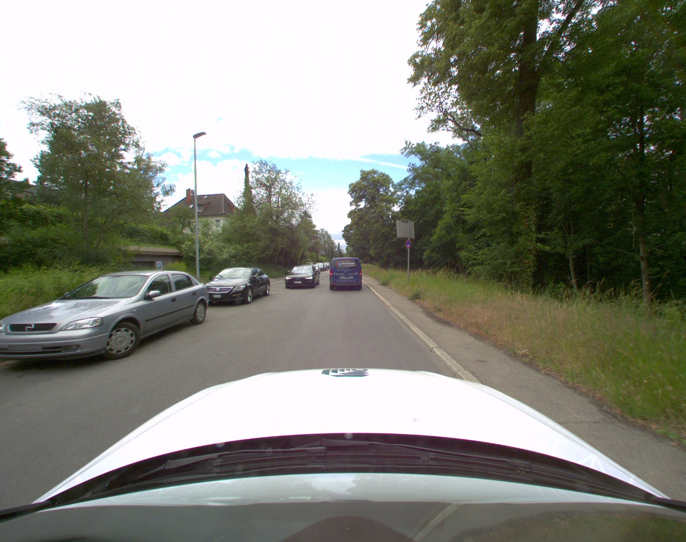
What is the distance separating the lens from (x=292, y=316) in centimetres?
821

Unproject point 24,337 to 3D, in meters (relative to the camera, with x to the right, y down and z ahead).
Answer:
(-4.53, 0.93, 4.03)

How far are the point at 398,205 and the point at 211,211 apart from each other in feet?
94.6

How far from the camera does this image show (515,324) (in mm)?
5115

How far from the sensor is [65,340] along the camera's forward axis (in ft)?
13.4

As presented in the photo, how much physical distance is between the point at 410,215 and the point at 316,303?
3140 centimetres

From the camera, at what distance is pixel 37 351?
13.4ft

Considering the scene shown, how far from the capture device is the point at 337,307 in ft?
32.1

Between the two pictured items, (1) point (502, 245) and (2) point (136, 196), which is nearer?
(1) point (502, 245)

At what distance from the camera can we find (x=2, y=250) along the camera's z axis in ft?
45.9

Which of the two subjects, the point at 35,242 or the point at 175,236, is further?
the point at 175,236

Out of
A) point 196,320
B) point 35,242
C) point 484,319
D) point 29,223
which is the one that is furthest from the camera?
point 29,223

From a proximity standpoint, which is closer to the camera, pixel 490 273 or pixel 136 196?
pixel 490 273

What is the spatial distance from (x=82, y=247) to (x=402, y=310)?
1489cm

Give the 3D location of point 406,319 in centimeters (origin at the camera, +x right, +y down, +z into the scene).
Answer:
(161, 122, 729)

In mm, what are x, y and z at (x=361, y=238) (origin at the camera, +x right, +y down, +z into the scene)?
(3610, -6284, 54344)

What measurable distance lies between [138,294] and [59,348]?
140 centimetres

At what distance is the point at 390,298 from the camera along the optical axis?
37.4 ft

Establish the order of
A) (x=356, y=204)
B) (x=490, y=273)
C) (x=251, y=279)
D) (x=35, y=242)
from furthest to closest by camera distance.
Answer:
(x=356, y=204) > (x=35, y=242) > (x=251, y=279) > (x=490, y=273)

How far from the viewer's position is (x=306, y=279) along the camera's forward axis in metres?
17.6

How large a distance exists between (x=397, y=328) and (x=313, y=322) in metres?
2.19

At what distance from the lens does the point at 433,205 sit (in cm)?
3576

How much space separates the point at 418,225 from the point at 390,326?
102ft
